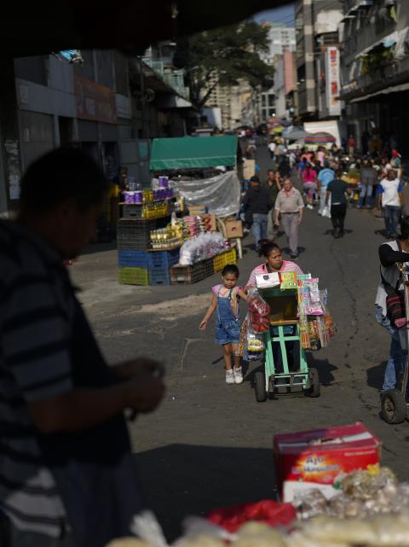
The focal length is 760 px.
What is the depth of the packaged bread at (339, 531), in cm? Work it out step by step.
Edges: (300, 530), (377, 534)
Real size ≈ 28.0 cm
Apparent size = √((377 − 300)² + (534 − 530)²) = 77 px
Distance = focal length × real size / apparent size = 760 × 28.0 / 77 = 276.4 cm
